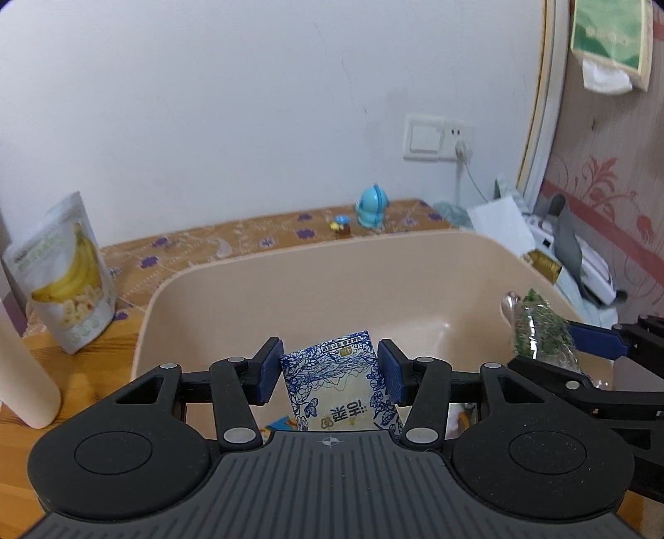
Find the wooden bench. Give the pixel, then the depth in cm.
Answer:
(83,373), 24.0 cm

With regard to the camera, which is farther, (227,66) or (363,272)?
(227,66)

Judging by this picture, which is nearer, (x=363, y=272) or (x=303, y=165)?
(x=363, y=272)

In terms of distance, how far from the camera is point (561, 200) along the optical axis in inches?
19.98

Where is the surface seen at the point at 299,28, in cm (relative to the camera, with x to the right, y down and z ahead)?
(-4.6, -35.5, 34.7)

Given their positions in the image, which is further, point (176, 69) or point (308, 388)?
point (176, 69)

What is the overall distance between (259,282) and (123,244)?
1.185ft

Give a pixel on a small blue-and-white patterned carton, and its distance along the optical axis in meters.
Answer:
(332, 382), 0.125 meters

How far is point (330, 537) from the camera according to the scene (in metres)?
0.035

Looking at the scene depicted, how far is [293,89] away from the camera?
406 mm

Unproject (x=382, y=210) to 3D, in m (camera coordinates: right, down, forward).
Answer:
(0.080, -0.095, 0.473)

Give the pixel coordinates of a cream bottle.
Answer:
[25,365]

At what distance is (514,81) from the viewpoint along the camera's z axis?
505 mm

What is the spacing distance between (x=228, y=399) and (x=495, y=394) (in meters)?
0.074

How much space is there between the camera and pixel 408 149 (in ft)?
1.742

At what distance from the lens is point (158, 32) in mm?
278

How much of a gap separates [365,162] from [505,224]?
27.5cm

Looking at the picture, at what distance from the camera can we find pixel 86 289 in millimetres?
265

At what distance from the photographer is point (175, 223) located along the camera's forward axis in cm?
46.4

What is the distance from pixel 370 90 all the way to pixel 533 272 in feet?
1.273
